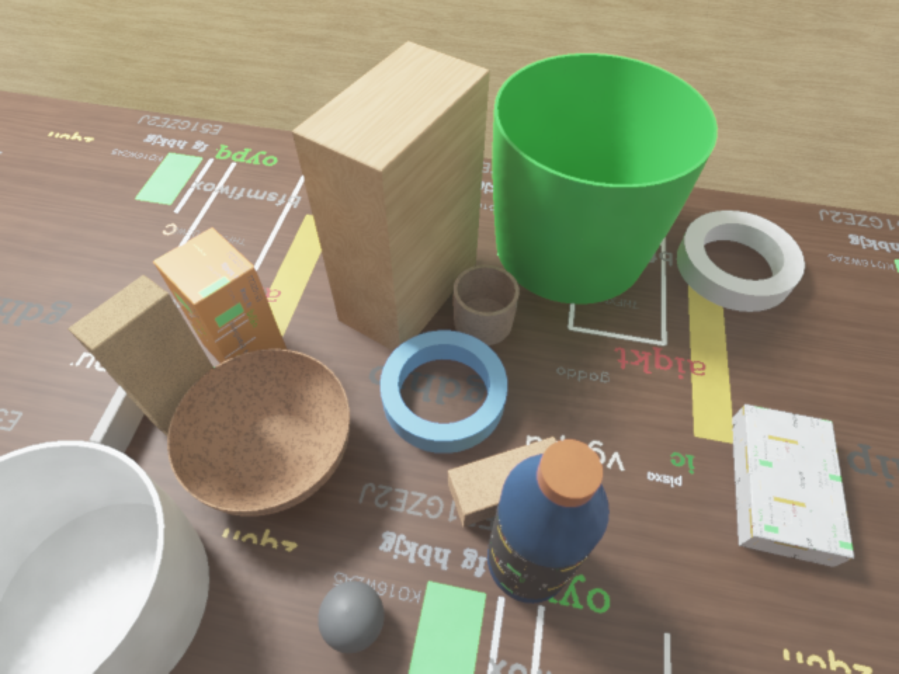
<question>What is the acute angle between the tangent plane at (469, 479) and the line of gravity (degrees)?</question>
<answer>90 degrees</answer>
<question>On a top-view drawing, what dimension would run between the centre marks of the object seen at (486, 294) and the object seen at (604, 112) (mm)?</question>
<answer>135 mm</answer>
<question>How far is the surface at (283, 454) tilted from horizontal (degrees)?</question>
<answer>0 degrees</answer>
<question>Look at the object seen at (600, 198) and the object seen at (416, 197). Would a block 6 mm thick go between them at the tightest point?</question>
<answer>Yes</answer>
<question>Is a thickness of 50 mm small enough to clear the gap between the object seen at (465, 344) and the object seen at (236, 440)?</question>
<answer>No</answer>
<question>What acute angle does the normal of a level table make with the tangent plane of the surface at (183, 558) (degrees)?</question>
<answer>2 degrees</answer>
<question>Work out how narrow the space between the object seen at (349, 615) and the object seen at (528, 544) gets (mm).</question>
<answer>77 mm</answer>
